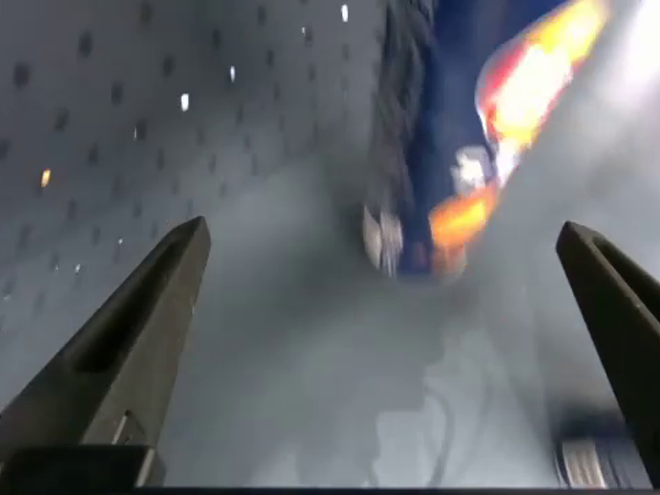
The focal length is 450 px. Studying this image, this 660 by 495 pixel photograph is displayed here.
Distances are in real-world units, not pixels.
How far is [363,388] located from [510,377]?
8.0cm

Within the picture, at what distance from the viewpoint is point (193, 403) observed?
0.806ft

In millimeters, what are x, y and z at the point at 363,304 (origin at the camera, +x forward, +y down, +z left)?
(264, 34, -20)

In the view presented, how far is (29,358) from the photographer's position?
0.865 ft

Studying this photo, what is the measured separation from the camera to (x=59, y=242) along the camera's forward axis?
0.256 m

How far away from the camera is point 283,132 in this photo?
300 millimetres

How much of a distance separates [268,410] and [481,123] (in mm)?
181

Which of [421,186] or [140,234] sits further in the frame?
[140,234]

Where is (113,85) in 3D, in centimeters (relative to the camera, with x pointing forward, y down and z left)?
(21.6, -7.6, 10.1)

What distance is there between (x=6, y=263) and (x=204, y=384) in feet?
0.401

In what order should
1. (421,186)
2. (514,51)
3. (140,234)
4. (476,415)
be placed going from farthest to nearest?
(140,234) → (476,415) → (421,186) → (514,51)

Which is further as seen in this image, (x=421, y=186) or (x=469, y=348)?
(x=469, y=348)

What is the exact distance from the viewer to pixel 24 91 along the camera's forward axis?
19.5 cm

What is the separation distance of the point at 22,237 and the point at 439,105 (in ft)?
0.728

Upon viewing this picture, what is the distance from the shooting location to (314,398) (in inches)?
9.52

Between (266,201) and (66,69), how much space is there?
13.2 centimetres

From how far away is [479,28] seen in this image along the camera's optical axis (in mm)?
115

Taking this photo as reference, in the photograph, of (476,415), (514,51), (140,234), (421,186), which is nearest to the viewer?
(514,51)

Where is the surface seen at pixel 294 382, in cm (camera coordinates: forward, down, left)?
(24.6, 7.5, 1.9)

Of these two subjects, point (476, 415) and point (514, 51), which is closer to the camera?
point (514, 51)

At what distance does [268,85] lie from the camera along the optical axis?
26.8 cm

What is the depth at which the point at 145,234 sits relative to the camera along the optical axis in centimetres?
28.9

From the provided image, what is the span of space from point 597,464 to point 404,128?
0.192m
